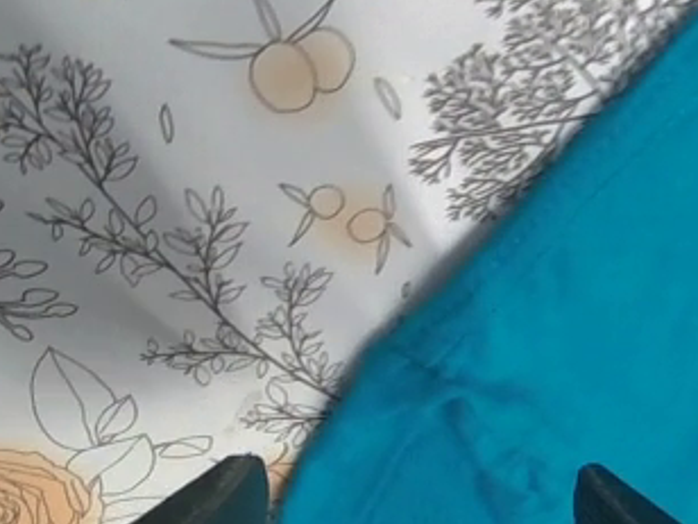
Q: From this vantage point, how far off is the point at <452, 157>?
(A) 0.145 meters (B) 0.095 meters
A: A
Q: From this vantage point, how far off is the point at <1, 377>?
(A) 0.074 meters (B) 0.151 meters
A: B
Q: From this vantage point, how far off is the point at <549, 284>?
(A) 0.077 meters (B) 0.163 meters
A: B
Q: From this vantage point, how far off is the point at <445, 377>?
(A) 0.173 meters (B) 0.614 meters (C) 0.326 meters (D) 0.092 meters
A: A
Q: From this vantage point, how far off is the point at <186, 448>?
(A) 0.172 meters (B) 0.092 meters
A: A
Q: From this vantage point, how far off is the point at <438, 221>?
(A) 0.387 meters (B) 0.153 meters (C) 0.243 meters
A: B
